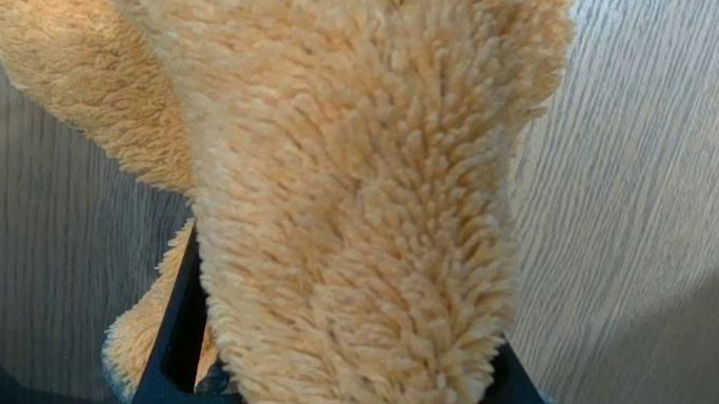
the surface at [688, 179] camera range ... 49.5 cm.
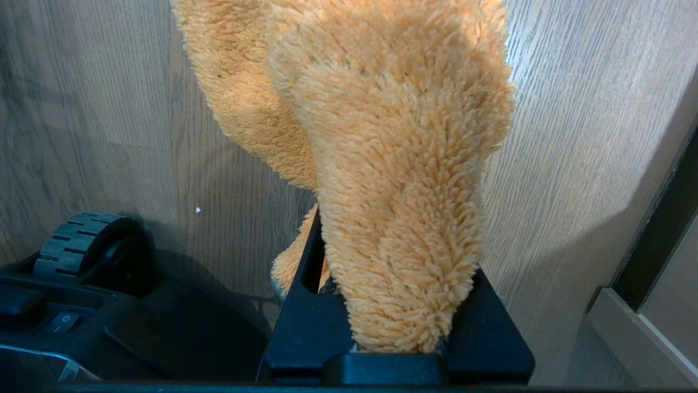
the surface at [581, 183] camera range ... 45.4 cm.
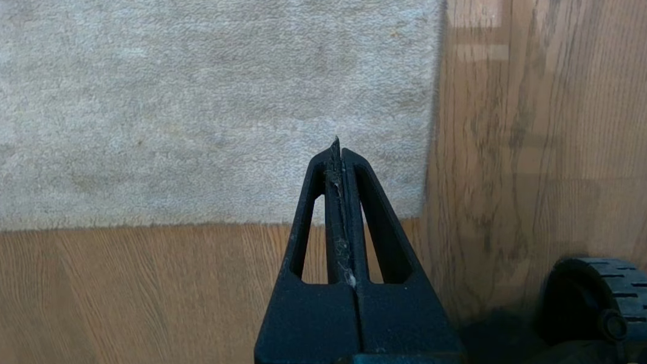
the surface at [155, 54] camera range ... 42.2 cm.
